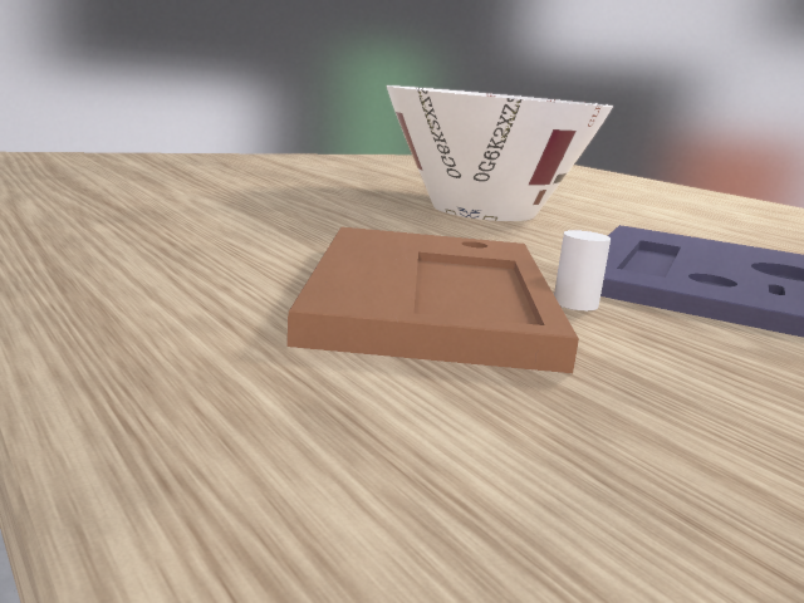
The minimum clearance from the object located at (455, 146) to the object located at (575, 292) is 13.4 centimeters.
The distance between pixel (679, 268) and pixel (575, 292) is 8.3 centimeters.
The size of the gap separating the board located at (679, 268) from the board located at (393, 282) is 1.5 centimeters.
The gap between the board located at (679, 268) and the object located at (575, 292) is 1.0 centimeters.
